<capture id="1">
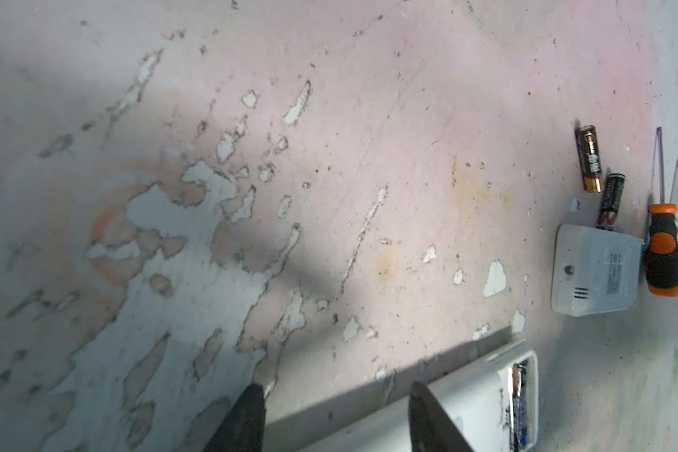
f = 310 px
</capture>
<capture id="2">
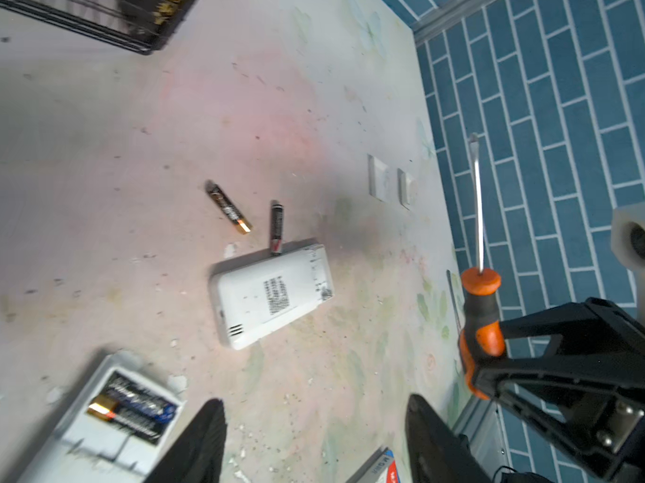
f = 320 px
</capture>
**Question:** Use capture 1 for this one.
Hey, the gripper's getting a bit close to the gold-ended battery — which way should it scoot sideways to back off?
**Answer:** left

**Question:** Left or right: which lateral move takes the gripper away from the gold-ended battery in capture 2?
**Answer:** right

